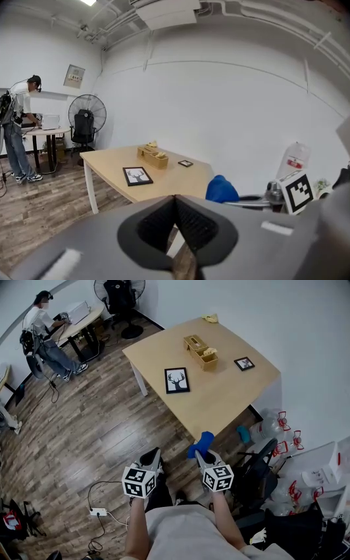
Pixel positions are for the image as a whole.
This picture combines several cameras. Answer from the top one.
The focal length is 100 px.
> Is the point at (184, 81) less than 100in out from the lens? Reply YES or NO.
YES
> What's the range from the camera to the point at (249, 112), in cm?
101.7cm
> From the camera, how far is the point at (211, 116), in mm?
1193mm
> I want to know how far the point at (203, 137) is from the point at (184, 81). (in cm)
84.0cm
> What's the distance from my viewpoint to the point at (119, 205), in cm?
99.7cm
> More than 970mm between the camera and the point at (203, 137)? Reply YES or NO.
YES
